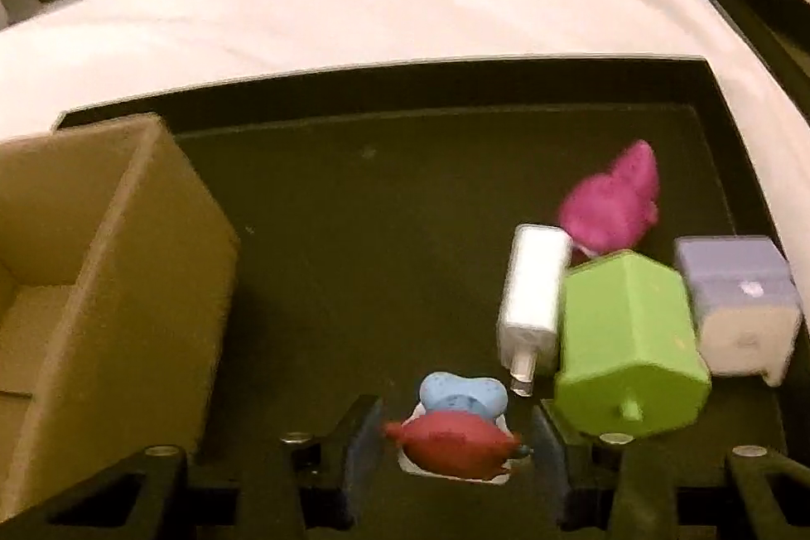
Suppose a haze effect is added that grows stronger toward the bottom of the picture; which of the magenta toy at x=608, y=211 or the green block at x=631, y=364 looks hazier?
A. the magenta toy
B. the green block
B.
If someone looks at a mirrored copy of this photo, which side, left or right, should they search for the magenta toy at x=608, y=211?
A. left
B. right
A.
